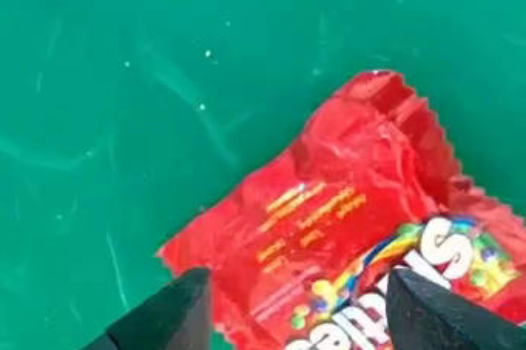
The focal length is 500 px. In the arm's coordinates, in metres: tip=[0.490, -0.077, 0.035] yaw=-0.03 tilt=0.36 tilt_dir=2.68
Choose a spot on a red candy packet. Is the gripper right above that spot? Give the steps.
Red candy packet: at (364, 205)
Where the gripper would land: (333, 266)
Gap right in the image: about 0.008 m
Gap up in the image: about 0.016 m
Image right, in the arm's axes = (cos(yaw), sin(yaw)) = (cos(-0.03), sin(-0.03)) = (1.000, -0.030)
Image up, in the arm's axes = (-sin(yaw), cos(yaw)) = (0.030, 1.000)
Move = gap right * image right + gap up * image up = 0.008 * (1.000, -0.030) + 0.016 * (0.030, 1.000) = (0.008, 0.016) m
New position = tip + move = (0.490, -0.077) + (0.008, 0.016) = (0.498, -0.061) m
Distance to move = sqrt(0.008^2 + 0.016^2) = 0.018 m
Lined up (within 0.02 m)? 0.018 < 0.02, so yes
